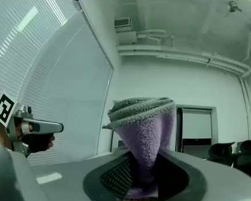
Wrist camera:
Input: Estimate how far from the lens the cloth located at [143, 129] is. Report lengths in metres. Tell me briefly.
Output: Relative to the camera, the cloth located at [143, 129] sits at a depth of 0.08 meters.
Input: Let me know the depth of pixel [86, 85]. Report lengths in metres. Tell me briefly.
Output: The z-distance from the camera to pixel [86, 85] is 1.27 meters.
Input: Quick one: depth of pixel [158, 137]? Report lengths in metres. Tell me briefly.
Output: The depth of pixel [158, 137] is 0.09 meters.
